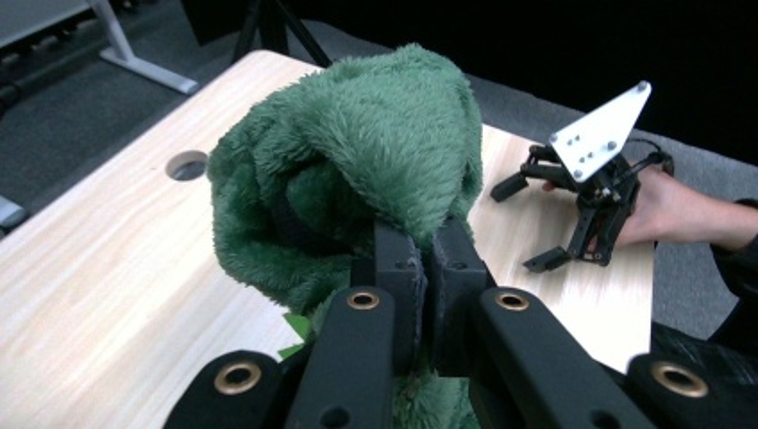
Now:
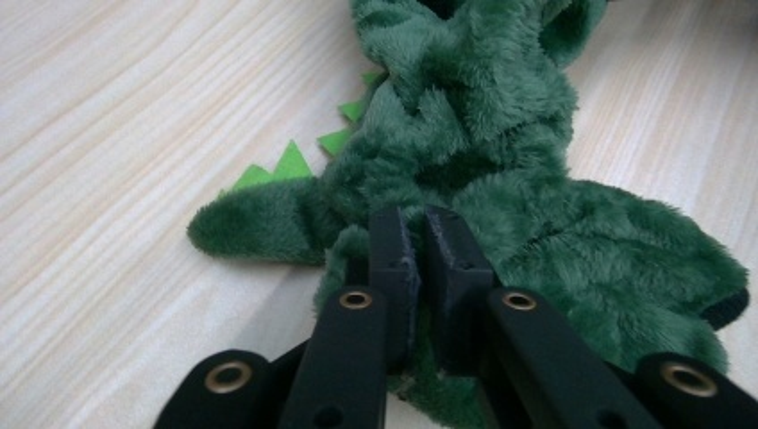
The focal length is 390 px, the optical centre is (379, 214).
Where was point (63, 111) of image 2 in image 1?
[198, 332]
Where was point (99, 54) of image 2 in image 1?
[211, 294]
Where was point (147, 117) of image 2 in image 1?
[243, 330]
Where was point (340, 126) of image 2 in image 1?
hidden
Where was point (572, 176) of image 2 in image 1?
hidden
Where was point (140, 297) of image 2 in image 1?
out of view
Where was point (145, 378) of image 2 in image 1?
out of view
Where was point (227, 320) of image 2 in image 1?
out of view
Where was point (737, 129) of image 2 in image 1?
[546, 301]
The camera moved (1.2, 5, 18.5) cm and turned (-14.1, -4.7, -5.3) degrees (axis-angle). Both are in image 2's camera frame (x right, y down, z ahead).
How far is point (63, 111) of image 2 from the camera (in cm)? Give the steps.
Same point in image 1: (198, 332)
Lens distortion: small
Corrected for the turn = (198, 332) rotated by (14.1, 4.7, 5.3) degrees = (236, 216)
Disparity in x = 236 - 63 = 173 px
Pixels from centre = 236 - 379 = -143 px
Depth = (focal length * move right - pixels from centre * move ahead) / disparity = (390 * 1.2 - (-143) * 18.5) / 173 = (468 - (-2645.5)) / 173 = 3113.5 / 173 = 18.0 cm
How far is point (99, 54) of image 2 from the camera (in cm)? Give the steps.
Same point in image 1: (211, 294)
Lens distortion: small
Corrected for the turn = (211, 294) rotated by (14.1, 4.7, 5.3) degrees = (248, 182)
Disparity in x = 248 - 99 = 149 px
Pixels from centre = 248 - 379 = -131 px
Depth = (focal length * move right - pixels from centre * move ahead) / disparity = (390 * 1.2 - (-131) * 18.5) / 149 = (468 - (-2423.5)) / 149 = 2891.5 / 149 = 19.4 cm
